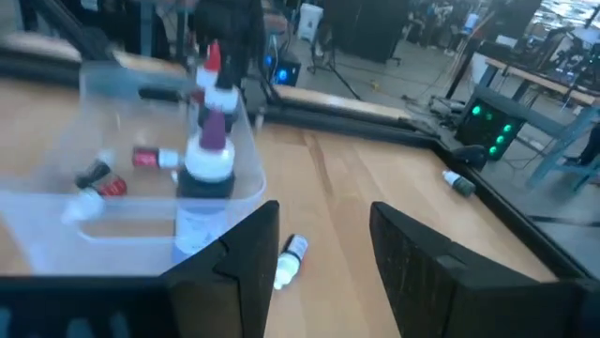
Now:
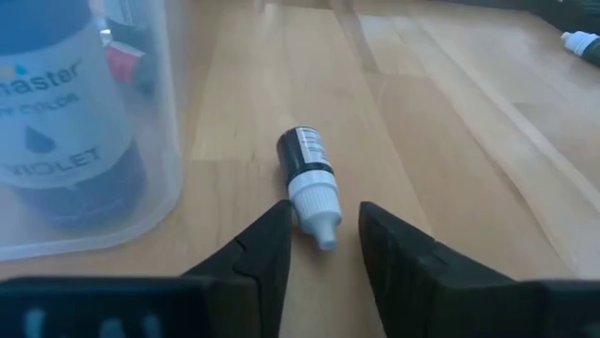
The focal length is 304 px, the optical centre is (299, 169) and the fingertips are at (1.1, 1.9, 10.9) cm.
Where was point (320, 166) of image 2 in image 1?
[294, 254]
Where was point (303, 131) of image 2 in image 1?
[297, 236]
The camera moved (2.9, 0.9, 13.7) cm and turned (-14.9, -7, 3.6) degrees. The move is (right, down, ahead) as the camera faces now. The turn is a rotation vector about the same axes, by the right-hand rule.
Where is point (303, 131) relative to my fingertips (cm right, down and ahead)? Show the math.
In image 1: (297, 236)
Lens distortion: small
Without the rotation = (297, 236) rotated by (14.9, 7, -3.6) degrees = (336, 155)
Parallax in x = 336 - 303 = 33 px
Pixels from centre = 336 - 299 = 37 px
Depth = (focal length * move right - pixels from centre * move ahead) / parallax = (304 * 2.9 - 37 * 13.7) / 33 = (881.6 - 506.9) / 33 = 374.7 / 33 = 11.4 cm
Right of the camera = (x - centre x) * depth / focal length = (303 - 299) * 11.4 / 304 = 0.1 cm
Down from the camera = (y - centre y) * depth / focal length = (131 - 169) * 11.4 / 304 = -1.4 cm
From the fingertips = (right, down, depth) - fingertips = (0.1, -1.4, 11.4) - (1.1, 1.9, 10.9) = (-1.0, -3.3, 0.5) cm
Would closing now pinch that exact spot? no
